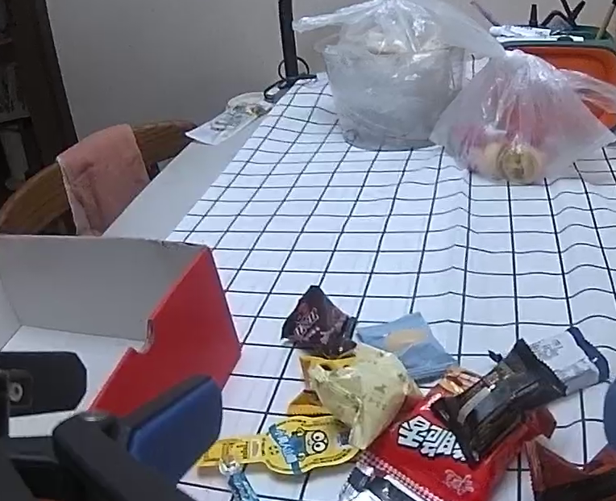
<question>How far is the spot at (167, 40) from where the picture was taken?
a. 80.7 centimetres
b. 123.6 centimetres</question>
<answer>b. 123.6 centimetres</answer>
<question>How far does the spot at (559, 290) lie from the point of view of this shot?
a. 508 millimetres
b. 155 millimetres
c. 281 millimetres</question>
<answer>a. 508 millimetres</answer>
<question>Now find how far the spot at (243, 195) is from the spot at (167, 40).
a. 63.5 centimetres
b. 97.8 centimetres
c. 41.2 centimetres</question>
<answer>a. 63.5 centimetres</answer>
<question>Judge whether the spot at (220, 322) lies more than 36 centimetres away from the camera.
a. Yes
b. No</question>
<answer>a. Yes</answer>
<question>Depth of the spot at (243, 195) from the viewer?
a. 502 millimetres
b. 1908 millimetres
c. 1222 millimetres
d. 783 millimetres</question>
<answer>d. 783 millimetres</answer>
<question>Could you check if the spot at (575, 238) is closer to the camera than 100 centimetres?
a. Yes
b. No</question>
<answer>a. Yes</answer>
